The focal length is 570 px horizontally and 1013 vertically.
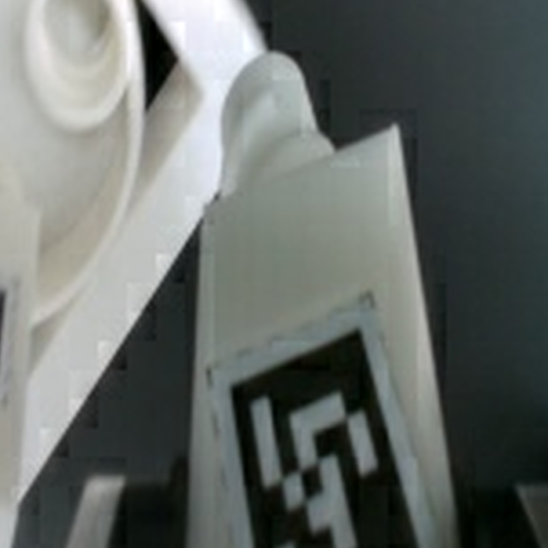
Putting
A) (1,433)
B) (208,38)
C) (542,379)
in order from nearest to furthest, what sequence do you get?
(1,433)
(208,38)
(542,379)

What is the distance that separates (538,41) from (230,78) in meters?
0.167

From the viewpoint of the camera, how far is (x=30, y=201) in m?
0.222

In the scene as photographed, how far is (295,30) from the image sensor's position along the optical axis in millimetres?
240

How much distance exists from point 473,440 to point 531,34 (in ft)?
0.514

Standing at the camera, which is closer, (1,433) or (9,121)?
(1,433)

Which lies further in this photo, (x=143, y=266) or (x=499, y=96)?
(x=499, y=96)

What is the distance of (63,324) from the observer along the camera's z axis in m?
0.219

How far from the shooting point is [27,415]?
0.227 meters

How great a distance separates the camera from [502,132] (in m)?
0.293

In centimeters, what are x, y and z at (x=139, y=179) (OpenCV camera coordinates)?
(-5.1, -2.0, 21.5)

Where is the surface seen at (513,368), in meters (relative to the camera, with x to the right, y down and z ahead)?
(0.149, 0.033, 0.359)

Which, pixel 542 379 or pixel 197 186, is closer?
pixel 197 186

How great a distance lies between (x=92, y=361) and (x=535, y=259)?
247 millimetres

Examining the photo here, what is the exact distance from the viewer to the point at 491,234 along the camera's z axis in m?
0.314

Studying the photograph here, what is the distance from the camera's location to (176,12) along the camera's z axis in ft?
0.629

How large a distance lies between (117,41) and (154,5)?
0.057ft

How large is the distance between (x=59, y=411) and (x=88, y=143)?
0.062 m

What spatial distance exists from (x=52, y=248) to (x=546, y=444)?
0.329m

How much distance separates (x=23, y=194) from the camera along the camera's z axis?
0.719 feet

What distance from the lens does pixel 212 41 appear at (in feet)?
0.653

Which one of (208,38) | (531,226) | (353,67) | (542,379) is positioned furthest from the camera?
(542,379)

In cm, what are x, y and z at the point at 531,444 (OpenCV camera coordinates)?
(17.4, 6.5, 39.1)
